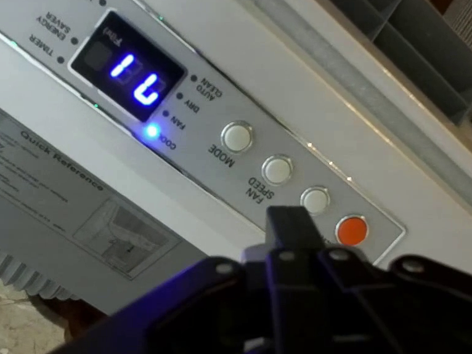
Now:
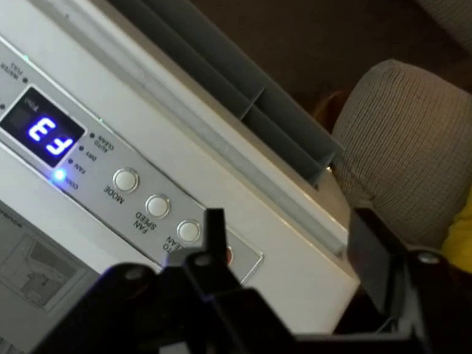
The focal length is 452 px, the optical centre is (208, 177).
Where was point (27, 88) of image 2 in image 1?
[106, 13]
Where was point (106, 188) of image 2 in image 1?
[211, 148]
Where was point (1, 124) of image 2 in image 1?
[74, 65]
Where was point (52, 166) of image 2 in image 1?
[142, 120]
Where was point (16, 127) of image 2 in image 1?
[94, 69]
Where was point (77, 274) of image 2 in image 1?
[169, 244]
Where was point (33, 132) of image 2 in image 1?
[116, 75]
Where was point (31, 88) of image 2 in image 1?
[111, 14]
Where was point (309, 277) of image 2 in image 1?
[459, 253]
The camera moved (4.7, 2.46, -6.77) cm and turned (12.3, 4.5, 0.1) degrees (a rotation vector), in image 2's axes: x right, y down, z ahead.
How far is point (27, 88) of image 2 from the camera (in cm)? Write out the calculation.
Same point in image 1: (106, 13)
Lens distortion: small
With the camera's turn undone = (106, 13) rotated by (-12.3, -4.5, -0.1) degrees = (74, 114)
Disparity in x = 74 - 27 = 47 px
Pixels from centre = 74 - 208 = -134 px
Depth = (focal length * move right - pixels from centre * move ahead) / disparity = (452 * 4.7 - (-134) * (-6.77)) / 47 = (2124.4 - 907.18) / 47 = 1217.22 / 47 = 25.9 cm
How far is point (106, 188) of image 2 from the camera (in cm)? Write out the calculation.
Same point in image 1: (211, 148)
Lens distortion: small
With the camera's turn undone = (211, 148) rotated by (-12.3, -4.5, -0.1) degrees = (175, 246)
Disparity in x = 175 - 106 = 69 px
Pixels from centre = 175 - 208 = -33 px
Depth = (focal length * move right - pixels from centre * move ahead) / disparity = (452 * 4.7 - (-33) * (-6.77)) / 69 = (2124.4 - 223.41) / 69 = 1900.99 / 69 = 27.6 cm
